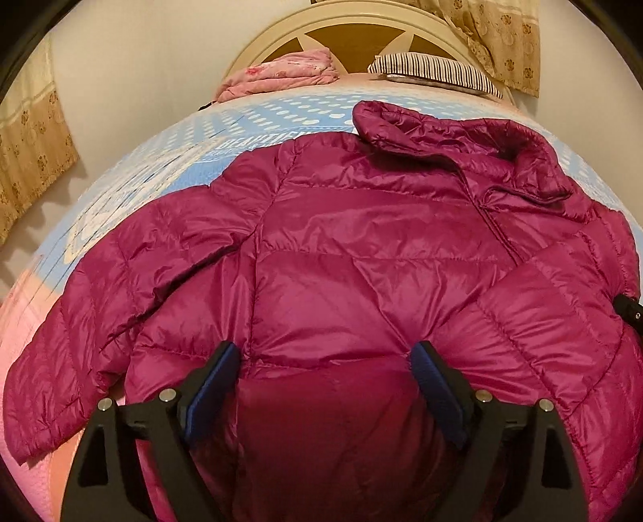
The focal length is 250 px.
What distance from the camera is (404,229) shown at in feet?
0.464

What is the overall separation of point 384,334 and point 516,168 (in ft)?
0.765

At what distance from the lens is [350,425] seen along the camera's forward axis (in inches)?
3.21

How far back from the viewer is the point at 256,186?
0.598 feet

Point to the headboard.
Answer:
[350, 37]

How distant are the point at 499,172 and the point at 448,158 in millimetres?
86

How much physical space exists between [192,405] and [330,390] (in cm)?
5.3

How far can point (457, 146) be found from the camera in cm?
22.1

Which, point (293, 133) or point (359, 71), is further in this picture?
point (359, 71)

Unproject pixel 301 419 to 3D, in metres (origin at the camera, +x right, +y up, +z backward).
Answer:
(-0.008, -0.055, -0.084)

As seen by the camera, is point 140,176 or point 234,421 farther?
point 140,176

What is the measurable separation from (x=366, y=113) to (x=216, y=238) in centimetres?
16.8

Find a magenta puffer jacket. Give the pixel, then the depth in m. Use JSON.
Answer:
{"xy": [362, 256], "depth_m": 0.131}

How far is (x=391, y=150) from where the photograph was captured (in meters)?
0.162

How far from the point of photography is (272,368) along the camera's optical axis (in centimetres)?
10.4

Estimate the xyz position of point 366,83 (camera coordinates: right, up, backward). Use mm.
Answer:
(179, 800, -786)

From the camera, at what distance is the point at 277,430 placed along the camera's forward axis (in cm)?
8.1

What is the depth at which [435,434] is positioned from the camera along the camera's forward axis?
0.076 meters

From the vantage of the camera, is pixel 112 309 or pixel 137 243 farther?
pixel 137 243
